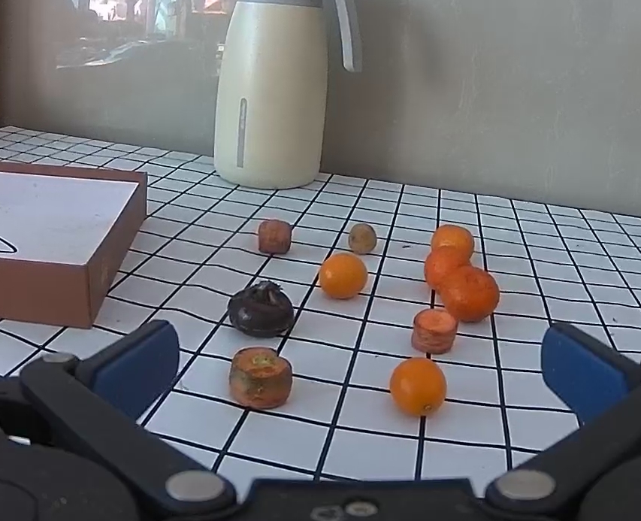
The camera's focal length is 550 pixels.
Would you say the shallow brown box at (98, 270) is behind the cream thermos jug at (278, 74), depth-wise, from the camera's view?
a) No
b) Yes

a)

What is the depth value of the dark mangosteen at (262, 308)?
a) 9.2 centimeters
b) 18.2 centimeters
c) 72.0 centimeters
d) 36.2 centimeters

d)

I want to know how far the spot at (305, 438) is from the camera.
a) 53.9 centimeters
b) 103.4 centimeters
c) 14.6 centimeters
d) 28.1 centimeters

d)

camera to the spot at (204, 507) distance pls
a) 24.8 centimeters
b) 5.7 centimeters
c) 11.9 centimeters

b)

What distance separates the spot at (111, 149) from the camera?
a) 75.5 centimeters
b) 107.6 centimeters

a)

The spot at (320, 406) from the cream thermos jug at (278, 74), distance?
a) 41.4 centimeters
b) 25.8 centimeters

a)

